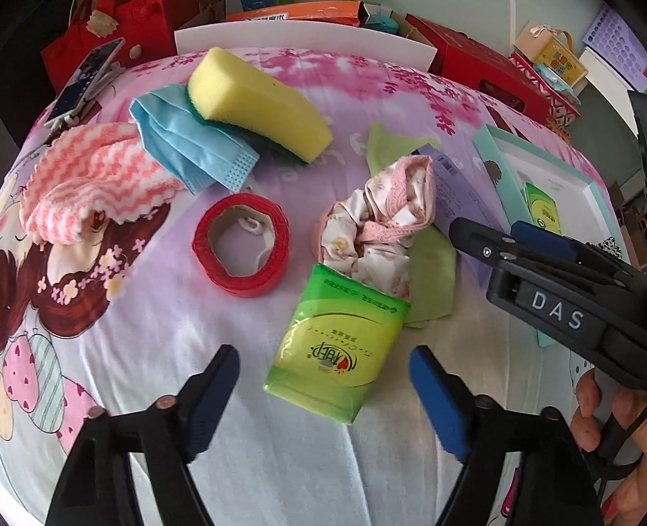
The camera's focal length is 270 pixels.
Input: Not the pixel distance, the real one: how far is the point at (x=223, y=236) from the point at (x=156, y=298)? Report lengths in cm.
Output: 5.5
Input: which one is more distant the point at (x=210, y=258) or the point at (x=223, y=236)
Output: point at (x=223, y=236)
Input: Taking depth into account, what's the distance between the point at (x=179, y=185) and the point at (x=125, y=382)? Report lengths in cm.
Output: 13.0
